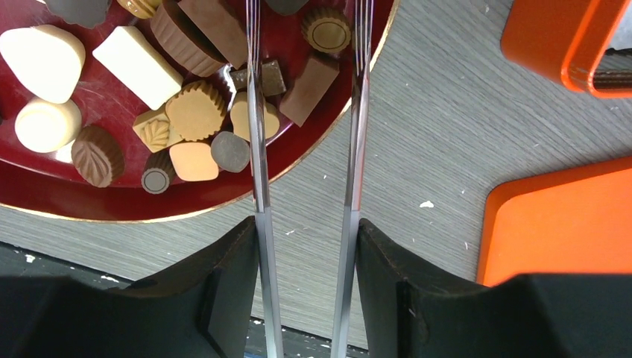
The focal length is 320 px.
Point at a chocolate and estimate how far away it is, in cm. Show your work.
Position in the image: (95, 152)
Edge pixels: (78, 171), (115, 141)
Span in the image = sqrt((115 - 78)**2 + (171 - 141)**2) = 48 px
True span ~ 2.7 cm
Distance from the camera = focal length * true span / span in the image = 320 * 2.7 / 48 = 18.0 cm
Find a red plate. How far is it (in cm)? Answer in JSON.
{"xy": [45, 188], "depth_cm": 19.8}
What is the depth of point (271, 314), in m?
0.139
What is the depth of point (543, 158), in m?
0.225
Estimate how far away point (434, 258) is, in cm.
28.1
